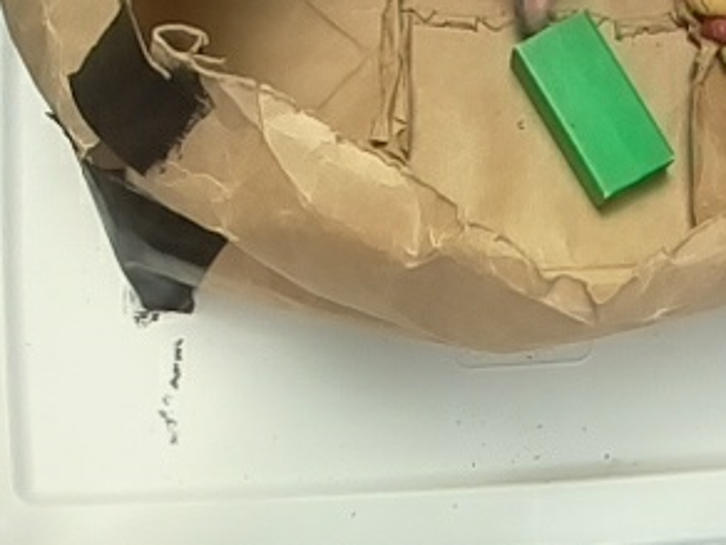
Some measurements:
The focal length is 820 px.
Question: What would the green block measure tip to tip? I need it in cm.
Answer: 6.1 centimeters.

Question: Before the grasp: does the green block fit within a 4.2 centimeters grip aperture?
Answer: Yep.

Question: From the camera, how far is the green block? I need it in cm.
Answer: 27.7 centimeters.

